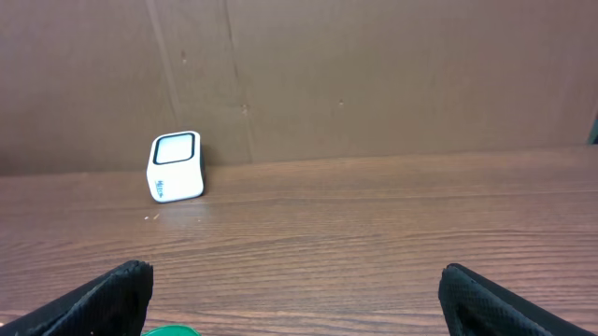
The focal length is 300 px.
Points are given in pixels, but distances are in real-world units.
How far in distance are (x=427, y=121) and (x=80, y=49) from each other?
690mm

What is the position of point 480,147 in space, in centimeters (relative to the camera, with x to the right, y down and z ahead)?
(36.6, -3.8, 59.7)

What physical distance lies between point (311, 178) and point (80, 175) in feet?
1.745

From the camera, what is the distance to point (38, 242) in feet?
1.496

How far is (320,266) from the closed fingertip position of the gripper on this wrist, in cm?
27.4

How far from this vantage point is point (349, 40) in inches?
21.05

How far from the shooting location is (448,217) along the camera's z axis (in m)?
0.417

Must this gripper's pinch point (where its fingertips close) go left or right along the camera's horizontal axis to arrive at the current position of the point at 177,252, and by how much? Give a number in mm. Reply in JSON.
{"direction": "left", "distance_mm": 158}

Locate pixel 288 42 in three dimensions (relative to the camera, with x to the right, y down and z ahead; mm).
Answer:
(-15, -224, 545)

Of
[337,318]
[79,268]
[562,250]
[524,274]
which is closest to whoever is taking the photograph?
[337,318]

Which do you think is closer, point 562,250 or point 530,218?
point 562,250

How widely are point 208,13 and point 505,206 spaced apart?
57.0 centimetres

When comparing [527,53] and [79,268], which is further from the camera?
[527,53]

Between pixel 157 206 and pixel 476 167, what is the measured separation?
567mm

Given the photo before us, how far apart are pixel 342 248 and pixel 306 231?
6.0 centimetres

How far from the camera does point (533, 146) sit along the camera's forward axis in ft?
1.922

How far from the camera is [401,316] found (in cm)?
28.5

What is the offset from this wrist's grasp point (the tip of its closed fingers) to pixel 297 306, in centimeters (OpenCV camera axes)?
(0.1, 10.8, 21.3)

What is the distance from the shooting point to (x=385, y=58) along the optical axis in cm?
54.1

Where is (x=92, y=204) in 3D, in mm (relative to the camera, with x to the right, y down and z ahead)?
(-373, 70, 549)

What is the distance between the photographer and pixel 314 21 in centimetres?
52.7

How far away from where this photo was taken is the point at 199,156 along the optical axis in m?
0.534

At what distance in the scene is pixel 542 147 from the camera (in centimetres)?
58.5

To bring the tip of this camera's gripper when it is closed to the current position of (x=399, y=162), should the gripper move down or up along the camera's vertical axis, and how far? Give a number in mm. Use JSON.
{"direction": "up", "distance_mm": 42}

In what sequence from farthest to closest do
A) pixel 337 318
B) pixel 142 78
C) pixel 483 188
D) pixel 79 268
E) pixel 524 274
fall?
pixel 142 78
pixel 483 188
pixel 79 268
pixel 524 274
pixel 337 318

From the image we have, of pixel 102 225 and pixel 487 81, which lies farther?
pixel 487 81

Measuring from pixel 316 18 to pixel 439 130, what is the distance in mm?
315
